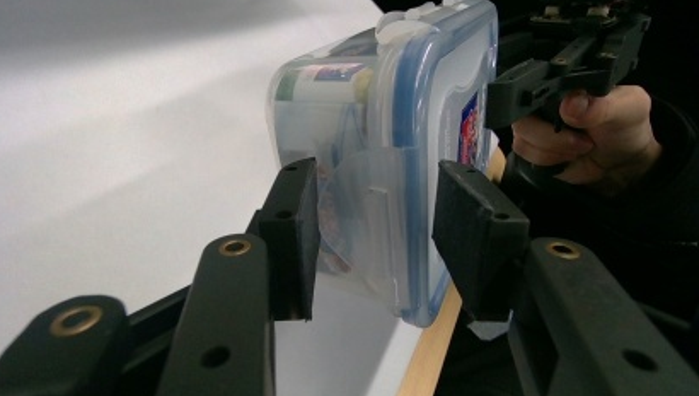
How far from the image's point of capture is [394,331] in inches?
7.89

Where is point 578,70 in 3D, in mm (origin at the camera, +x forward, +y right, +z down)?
(179, 113, -62)

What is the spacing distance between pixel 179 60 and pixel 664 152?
1.053 feet

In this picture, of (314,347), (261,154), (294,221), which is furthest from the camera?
(261,154)

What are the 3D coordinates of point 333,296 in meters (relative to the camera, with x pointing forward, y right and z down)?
(0.190, -0.008, 0.050)

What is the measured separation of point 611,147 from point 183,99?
25.6 centimetres

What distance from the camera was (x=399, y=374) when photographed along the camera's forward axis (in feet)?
0.613

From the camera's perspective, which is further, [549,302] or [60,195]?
[60,195]

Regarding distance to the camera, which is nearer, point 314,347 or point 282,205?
point 282,205

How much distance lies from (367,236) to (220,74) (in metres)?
0.161

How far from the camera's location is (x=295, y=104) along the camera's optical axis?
5.06 inches

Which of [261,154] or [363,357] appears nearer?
[363,357]

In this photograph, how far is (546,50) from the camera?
0.695 feet

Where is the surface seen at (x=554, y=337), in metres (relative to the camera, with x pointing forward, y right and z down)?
(0.060, 0.034, 0.023)

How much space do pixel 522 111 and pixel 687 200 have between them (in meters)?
0.169

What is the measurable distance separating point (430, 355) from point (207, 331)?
0.595 feet

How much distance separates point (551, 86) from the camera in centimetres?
17.4

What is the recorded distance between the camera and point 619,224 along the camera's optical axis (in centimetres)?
27.8

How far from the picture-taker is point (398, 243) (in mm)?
120

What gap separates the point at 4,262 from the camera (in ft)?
0.397

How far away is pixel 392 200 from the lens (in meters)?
0.115

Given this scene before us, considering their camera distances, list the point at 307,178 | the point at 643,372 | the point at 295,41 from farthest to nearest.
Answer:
the point at 295,41, the point at 307,178, the point at 643,372

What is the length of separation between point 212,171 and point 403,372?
14.1cm
